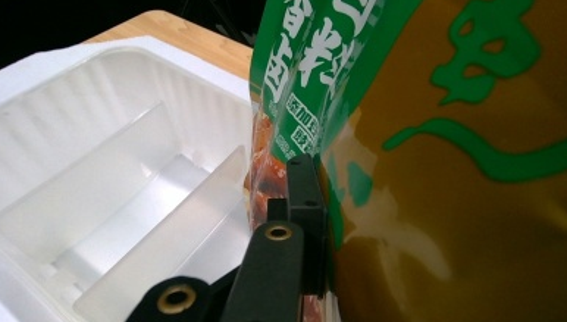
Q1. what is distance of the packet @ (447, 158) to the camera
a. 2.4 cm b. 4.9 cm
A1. b

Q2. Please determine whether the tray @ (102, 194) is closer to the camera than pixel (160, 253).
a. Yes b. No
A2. b

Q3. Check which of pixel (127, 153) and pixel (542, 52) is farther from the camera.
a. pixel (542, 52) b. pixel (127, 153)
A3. b

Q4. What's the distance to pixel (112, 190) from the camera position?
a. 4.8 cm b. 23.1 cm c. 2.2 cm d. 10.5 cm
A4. b

